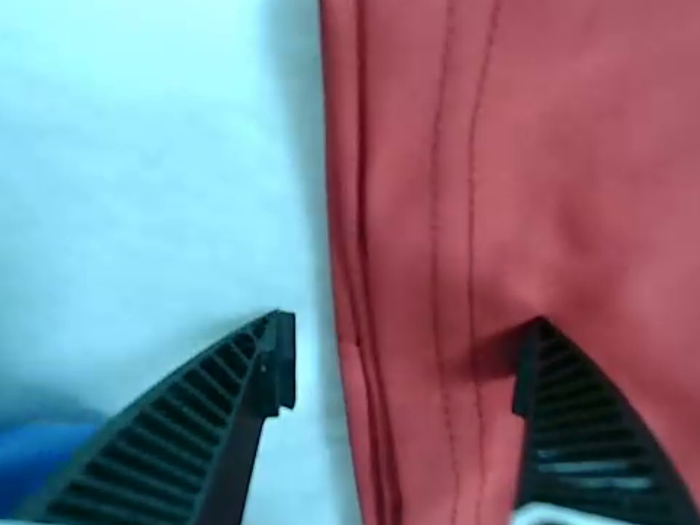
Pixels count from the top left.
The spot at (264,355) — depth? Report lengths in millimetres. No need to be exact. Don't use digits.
one hundred sixteen millimetres
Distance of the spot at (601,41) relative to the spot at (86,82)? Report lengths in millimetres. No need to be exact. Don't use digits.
ninety millimetres
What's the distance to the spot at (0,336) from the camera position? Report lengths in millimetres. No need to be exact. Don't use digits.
one hundred twenty-nine millimetres
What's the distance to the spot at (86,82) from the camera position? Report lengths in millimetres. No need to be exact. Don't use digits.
one hundred eight millimetres
